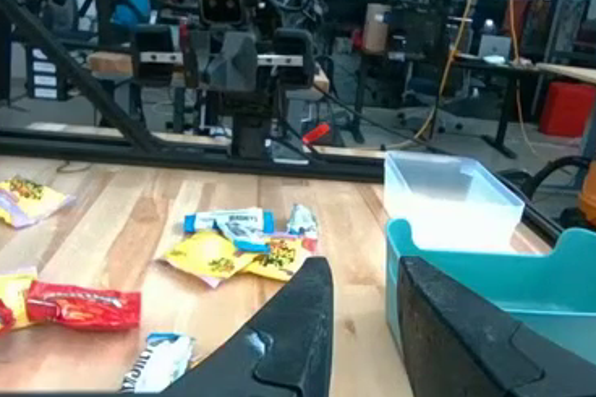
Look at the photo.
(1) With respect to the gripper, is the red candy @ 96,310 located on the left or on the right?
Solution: Pretty sure it's left.
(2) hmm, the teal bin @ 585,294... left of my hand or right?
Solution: right
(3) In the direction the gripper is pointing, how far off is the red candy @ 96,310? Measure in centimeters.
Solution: Roughly 23.0 centimeters.
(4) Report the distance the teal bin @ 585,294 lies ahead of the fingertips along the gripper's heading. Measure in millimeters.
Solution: Roughly 307 millimeters.
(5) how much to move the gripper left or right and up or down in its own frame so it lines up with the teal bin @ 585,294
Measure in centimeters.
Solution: Move the gripper 21.6 centimeters to the right and 18.5 centimeters down.
